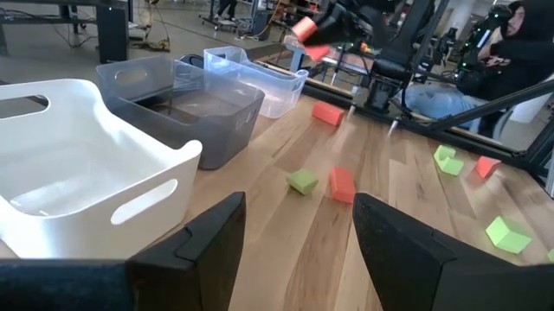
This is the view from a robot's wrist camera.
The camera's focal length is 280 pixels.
Prompt: can u tell if the red block seen at (341, 180) is left or right of gripper
Response: Right.

Prompt: In a straight line, how far is the opaque white bin seen at (97, 181) from the fingertips?
Response: Roughly 278 mm.

Prompt: In the wrist cam, what up/down offset separates the end effector's pointing axis from the green block seen at (511, 238)?
Response: Down by 165 mm.

